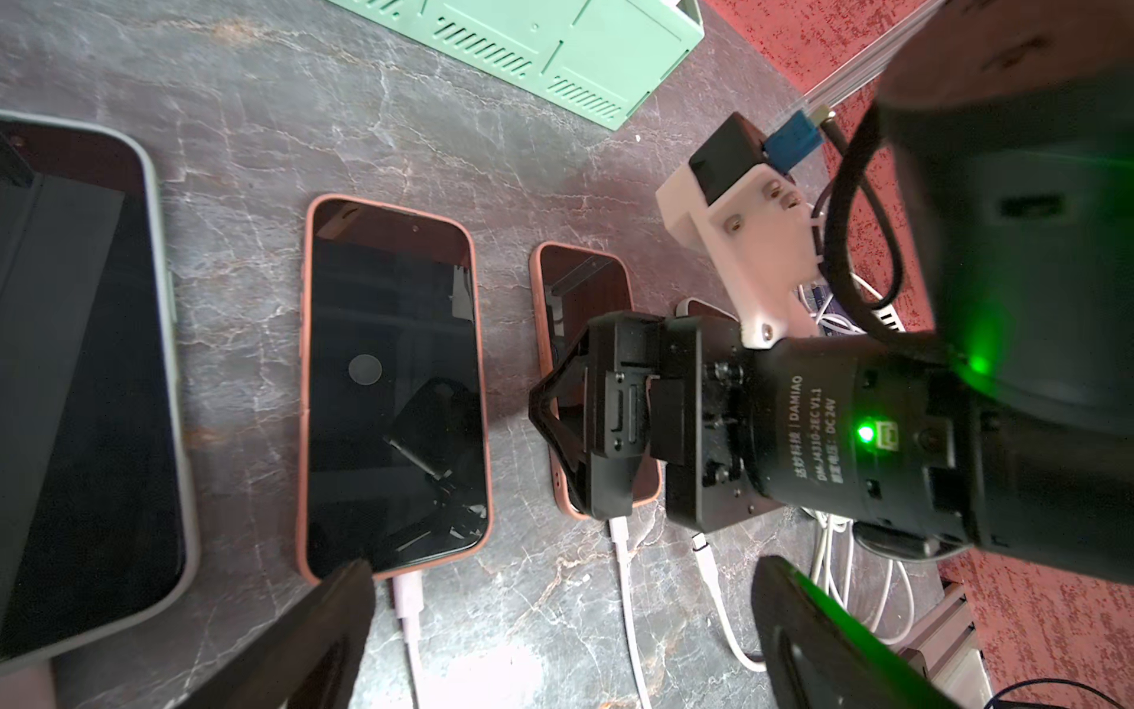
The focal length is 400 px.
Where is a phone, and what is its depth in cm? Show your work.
Pixel: (396, 481)
Edge pixels: (393, 575), (401, 207)
Apparent size = sqrt((401 - 393)^2 + (575 - 207)^2) = 368 px
Actual size: about 15.0 cm
Depth = focal length * actual size / apparent size = 400 * 15.0 / 368 = 16.3 cm
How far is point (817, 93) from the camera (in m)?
0.708
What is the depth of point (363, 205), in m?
0.181
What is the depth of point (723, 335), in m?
0.137
